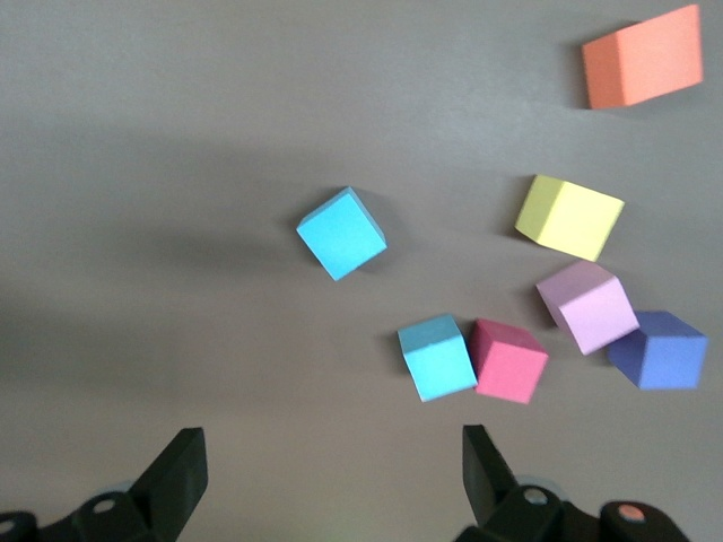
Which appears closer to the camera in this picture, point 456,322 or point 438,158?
point 438,158

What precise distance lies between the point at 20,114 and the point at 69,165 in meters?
0.060

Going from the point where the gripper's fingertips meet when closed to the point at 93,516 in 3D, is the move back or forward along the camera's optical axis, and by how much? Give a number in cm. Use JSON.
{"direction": "back", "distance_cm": 6.5}

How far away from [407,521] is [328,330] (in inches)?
11.47

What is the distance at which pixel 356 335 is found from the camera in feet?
1.612

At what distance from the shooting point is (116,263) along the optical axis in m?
0.462

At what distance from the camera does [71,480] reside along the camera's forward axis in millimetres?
544

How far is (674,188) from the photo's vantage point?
1.460 feet

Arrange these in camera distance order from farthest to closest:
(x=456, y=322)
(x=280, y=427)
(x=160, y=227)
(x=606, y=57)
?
(x=280, y=427) → (x=456, y=322) → (x=160, y=227) → (x=606, y=57)

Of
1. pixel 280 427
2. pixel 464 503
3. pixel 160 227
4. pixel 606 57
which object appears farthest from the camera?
pixel 464 503

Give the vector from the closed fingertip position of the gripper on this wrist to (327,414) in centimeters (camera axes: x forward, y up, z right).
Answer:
(35.7, -11.0, -3.3)

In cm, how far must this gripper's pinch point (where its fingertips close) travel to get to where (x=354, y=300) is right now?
31.6

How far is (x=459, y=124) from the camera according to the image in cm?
42.5

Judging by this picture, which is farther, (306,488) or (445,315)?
(306,488)

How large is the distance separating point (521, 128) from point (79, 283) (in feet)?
1.602

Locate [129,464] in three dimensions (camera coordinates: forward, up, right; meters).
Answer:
(0.538, -0.239, -0.292)

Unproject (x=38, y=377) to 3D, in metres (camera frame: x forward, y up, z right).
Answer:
(0.501, -0.122, -0.376)

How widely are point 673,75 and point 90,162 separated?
0.538 metres

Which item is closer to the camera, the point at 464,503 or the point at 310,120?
the point at 310,120

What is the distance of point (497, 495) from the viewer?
11.2cm

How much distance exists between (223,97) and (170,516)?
0.385 metres

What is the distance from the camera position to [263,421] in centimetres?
52.3

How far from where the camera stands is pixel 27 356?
49.3 centimetres

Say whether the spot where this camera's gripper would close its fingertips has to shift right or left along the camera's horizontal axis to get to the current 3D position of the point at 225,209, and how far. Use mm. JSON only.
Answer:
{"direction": "left", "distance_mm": 131}

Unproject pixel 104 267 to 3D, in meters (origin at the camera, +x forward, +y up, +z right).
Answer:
(0.463, 0.006, -0.277)

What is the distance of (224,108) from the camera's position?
0.418 metres
